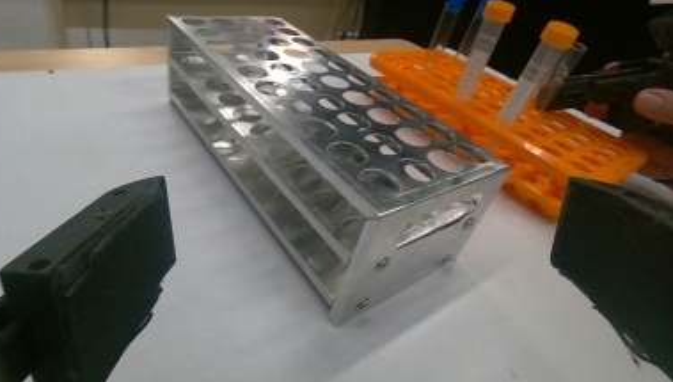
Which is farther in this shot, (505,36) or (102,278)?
(505,36)

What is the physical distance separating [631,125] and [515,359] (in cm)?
25.3

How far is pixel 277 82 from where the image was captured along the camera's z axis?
0.225m

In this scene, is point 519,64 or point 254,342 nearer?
point 254,342

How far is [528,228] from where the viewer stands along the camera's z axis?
0.300 m

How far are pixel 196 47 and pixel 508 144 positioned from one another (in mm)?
245

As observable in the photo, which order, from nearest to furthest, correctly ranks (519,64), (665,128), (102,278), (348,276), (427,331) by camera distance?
(102,278) → (348,276) → (427,331) → (665,128) → (519,64)

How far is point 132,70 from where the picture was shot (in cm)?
35.9

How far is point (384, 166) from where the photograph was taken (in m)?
0.178

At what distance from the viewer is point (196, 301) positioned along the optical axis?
18.5 cm

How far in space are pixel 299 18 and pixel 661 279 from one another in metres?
1.872

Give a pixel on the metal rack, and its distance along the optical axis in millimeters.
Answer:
[327,121], 200 millimeters

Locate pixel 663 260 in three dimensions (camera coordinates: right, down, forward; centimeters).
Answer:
(5.7, 1.2, 7.0)

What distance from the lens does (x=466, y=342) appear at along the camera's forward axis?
0.203m

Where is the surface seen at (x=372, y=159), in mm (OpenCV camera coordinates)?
(16, -15, 180)

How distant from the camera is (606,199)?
8.0 centimetres

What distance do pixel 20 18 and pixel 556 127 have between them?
263.1 cm

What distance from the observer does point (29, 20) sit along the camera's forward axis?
1982 millimetres
